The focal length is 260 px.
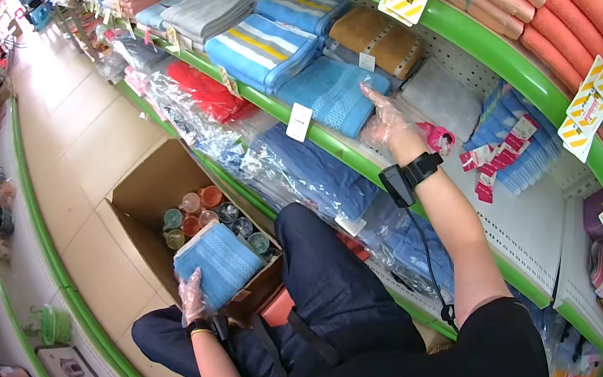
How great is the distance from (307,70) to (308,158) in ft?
0.84

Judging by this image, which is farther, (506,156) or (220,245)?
(220,245)

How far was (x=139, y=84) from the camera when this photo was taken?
1.13 metres

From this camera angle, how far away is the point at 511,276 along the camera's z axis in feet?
1.33

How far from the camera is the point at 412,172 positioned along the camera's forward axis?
0.39 meters

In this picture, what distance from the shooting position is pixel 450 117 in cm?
47.5

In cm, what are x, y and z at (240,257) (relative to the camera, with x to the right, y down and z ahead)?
(-15.2, 17.4, 62.4)

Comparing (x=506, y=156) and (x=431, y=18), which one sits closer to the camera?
(x=431, y=18)

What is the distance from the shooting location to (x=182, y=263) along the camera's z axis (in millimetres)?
599

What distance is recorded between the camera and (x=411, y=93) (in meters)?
0.49

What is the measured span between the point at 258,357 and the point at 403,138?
504 mm

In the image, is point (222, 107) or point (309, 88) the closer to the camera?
point (309, 88)

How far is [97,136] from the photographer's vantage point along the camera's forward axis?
1265mm

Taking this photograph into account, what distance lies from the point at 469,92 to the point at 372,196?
0.37 meters

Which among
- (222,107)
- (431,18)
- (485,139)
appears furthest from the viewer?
(222,107)

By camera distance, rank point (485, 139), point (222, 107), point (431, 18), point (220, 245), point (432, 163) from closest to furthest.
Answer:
1. point (431, 18)
2. point (432, 163)
3. point (485, 139)
4. point (220, 245)
5. point (222, 107)

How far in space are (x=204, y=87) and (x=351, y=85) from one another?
1.736ft

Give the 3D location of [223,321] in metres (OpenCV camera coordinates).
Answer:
(-0.175, 0.308, 0.523)

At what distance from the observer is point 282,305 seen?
59.6 centimetres

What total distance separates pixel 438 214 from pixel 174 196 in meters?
0.91

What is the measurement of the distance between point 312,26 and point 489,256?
0.55 meters

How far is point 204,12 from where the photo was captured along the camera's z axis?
18.56 inches

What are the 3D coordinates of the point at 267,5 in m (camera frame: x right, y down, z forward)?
(-0.079, -0.427, 0.497)
